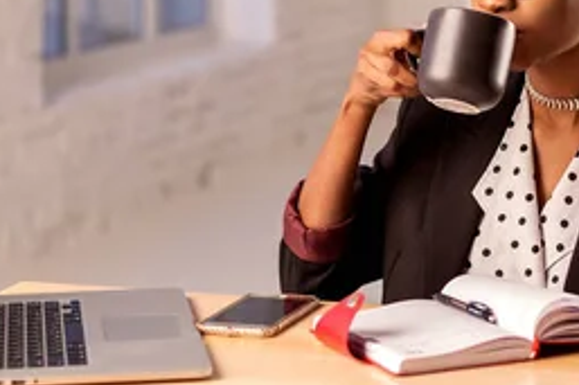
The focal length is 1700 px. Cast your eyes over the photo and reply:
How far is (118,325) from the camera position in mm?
1696

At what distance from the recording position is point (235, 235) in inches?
190

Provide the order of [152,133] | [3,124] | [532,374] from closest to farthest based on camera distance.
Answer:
[532,374], [3,124], [152,133]

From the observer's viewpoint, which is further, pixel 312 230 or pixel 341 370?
pixel 312 230

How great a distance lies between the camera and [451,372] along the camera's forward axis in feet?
5.09

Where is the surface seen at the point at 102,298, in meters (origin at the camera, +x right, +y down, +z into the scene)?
(-0.20, 0.11, 1.81)

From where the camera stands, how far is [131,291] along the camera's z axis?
185cm

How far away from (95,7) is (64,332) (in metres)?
3.42

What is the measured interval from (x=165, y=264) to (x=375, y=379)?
2.96 meters

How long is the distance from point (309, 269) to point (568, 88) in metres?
0.38

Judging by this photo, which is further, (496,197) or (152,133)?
(152,133)

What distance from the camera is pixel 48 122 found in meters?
4.40

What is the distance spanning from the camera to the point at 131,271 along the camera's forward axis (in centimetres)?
438

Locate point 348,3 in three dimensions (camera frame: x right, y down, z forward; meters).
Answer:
(0.22, -0.72, 6.46)

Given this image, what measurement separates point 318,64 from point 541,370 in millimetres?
4654

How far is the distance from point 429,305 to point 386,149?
1.29 ft

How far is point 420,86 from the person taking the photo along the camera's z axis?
1.76 meters

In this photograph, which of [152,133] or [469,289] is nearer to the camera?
[469,289]

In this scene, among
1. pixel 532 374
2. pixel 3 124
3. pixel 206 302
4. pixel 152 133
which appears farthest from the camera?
pixel 152 133

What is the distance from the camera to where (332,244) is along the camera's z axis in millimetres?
1998

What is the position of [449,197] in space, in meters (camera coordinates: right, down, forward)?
(0.19, 0.01, 2.01)

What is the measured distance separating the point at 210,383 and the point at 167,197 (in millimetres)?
3625

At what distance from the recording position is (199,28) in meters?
5.67
